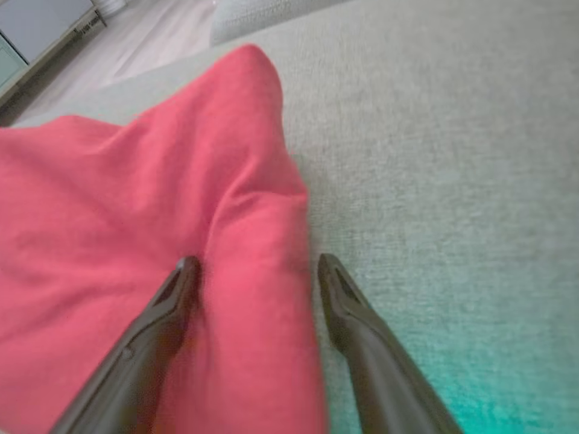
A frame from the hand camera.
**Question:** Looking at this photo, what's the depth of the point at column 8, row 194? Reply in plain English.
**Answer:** 107 millimetres.

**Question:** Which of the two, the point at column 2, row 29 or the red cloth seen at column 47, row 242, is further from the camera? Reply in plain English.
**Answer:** The point at column 2, row 29.

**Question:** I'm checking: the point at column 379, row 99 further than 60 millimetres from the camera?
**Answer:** yes

